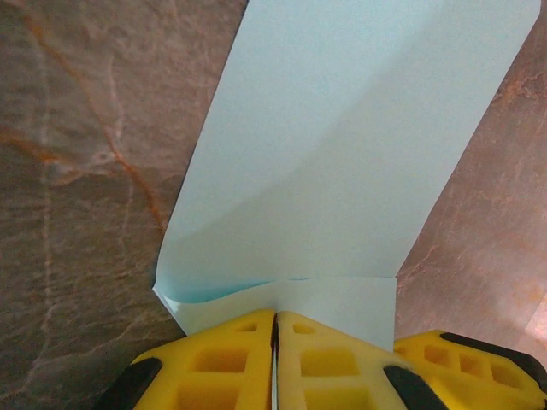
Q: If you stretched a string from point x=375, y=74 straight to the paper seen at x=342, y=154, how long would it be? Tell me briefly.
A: The distance of point x=375, y=74 from the paper seen at x=342, y=154 is about 21 mm.
